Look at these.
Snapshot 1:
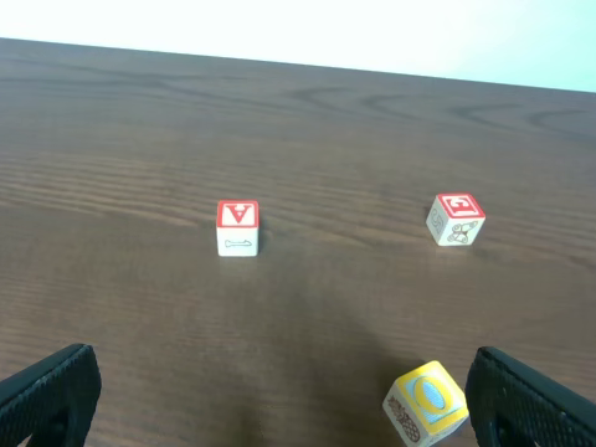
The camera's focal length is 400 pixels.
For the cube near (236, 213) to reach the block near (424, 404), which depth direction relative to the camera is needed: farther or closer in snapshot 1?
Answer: closer
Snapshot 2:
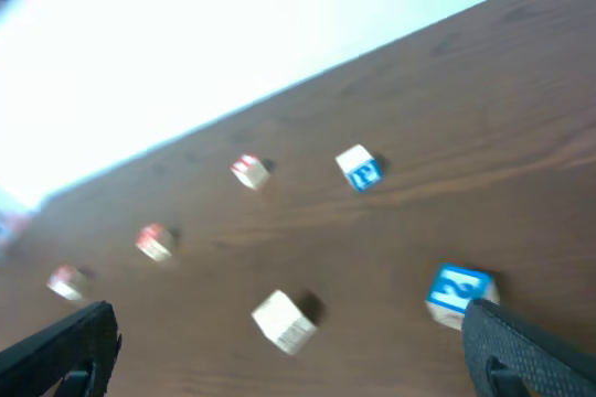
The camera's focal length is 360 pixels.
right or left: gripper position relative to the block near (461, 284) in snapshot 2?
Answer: left
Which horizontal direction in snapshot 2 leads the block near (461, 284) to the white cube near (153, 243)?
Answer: left
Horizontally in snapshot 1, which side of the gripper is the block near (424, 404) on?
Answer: right
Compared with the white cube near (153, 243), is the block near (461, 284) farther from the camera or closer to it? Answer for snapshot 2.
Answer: closer
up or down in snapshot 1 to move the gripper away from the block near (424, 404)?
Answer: up
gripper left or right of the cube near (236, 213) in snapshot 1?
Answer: right
